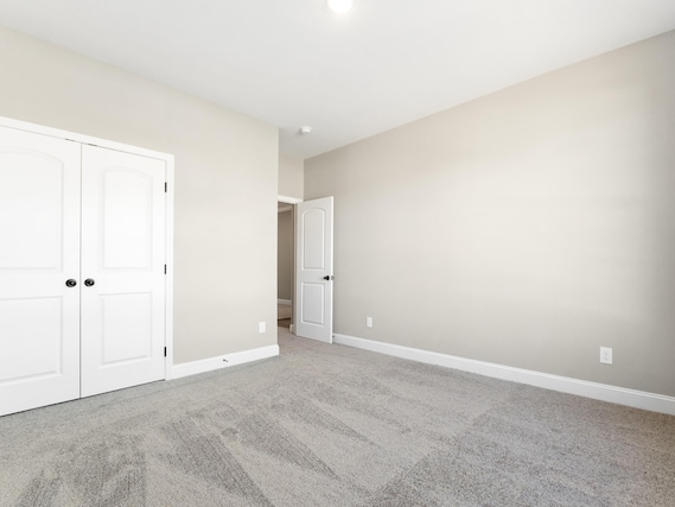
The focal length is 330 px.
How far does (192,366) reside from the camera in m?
3.35

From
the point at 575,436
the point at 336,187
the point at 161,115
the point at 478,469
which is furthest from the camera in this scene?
the point at 336,187

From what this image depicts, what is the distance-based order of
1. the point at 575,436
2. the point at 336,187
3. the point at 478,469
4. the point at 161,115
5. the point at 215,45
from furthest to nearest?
1. the point at 336,187
2. the point at 161,115
3. the point at 215,45
4. the point at 575,436
5. the point at 478,469

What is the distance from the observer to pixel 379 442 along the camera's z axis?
2.04 meters

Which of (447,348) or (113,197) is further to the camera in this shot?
(447,348)

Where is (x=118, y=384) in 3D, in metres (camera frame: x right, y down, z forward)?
(-1.88, 1.12, 2.94)

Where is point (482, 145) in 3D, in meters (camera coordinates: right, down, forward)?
(1.48, -1.10, 3.35)

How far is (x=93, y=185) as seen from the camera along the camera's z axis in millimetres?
2815

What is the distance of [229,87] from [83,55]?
3.70 ft

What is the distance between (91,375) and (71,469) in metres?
1.20

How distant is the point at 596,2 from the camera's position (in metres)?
2.13

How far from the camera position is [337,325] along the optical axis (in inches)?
188

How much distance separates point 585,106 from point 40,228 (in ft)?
14.5

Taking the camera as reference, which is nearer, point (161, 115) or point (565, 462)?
point (565, 462)

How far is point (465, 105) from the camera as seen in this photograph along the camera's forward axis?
348 centimetres

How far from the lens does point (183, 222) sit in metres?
3.33

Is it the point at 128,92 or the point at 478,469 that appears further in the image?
the point at 128,92

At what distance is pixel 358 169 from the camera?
457cm

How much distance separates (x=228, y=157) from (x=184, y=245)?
42.4 inches

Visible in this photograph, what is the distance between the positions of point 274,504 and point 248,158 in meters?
3.32

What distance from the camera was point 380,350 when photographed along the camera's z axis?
4210 millimetres

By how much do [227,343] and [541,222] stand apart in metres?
3.35

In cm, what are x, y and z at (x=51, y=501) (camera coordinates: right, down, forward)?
(-129, 112, 156)
